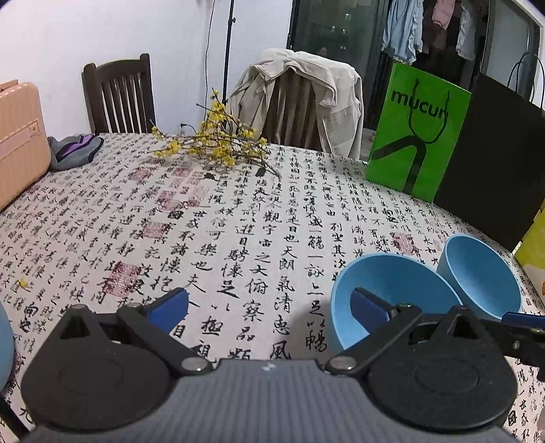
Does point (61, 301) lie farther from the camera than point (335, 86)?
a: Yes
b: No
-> b
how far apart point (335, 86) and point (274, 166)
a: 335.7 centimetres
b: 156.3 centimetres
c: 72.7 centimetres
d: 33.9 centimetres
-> c
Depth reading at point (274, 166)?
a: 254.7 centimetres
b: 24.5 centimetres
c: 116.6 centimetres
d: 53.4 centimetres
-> d
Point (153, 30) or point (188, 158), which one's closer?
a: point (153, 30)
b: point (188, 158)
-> b
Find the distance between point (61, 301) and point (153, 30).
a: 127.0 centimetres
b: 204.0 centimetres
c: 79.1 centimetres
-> a
